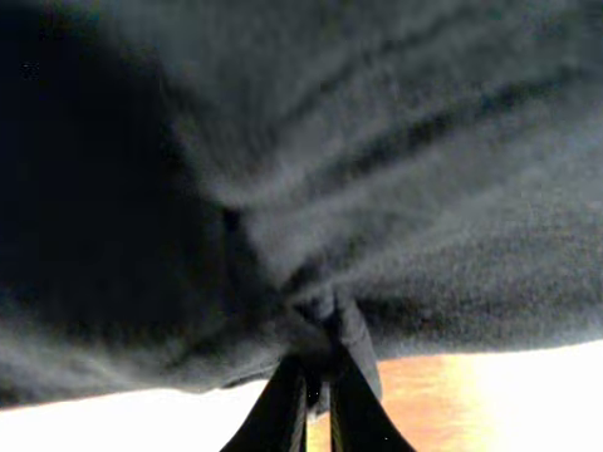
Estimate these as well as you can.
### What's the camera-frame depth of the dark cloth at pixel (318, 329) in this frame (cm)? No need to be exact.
11 cm

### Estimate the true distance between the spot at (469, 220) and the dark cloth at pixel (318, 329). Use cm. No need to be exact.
5 cm

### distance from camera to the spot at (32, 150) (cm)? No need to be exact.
9 cm

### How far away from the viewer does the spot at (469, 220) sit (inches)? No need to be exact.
4 in

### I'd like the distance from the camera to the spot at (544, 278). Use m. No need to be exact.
0.11 m

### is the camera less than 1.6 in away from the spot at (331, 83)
No

